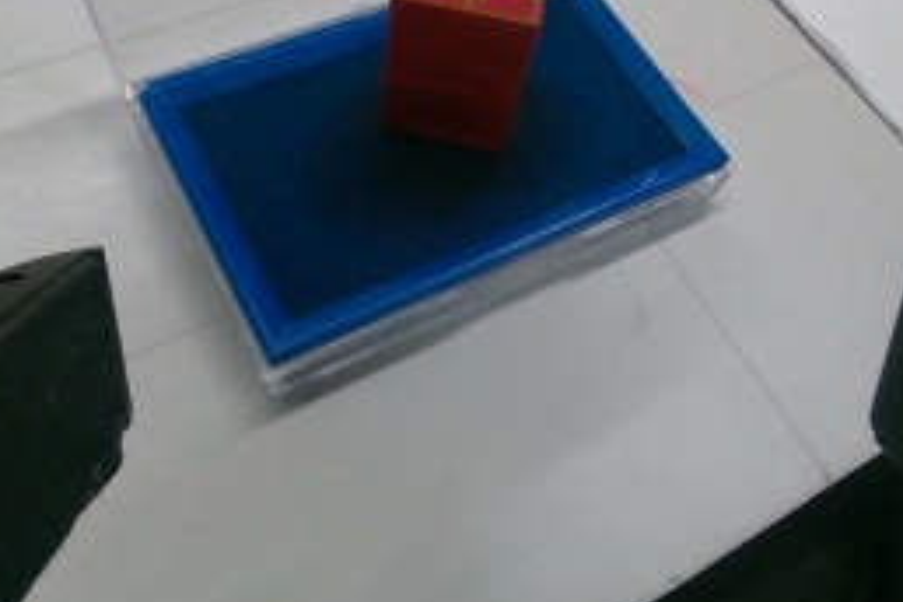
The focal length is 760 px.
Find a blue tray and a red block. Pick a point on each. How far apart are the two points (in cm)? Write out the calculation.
Blue tray: pixel (358, 218), depth ~ 18.4 cm
Red block: pixel (467, 19), depth ~ 15.9 cm
Difference across the image ~ 4.5 cm
Depth difference = 18.4 - 15.9 = 2.5 cm
Total distance = sqrt(difference across the image**2 + depth difference**2) = sqrt(4.5**2 + 2.5**2) = 5.1 cm
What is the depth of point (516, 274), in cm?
18.9
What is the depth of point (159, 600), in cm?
15.7
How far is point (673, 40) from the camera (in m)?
0.239
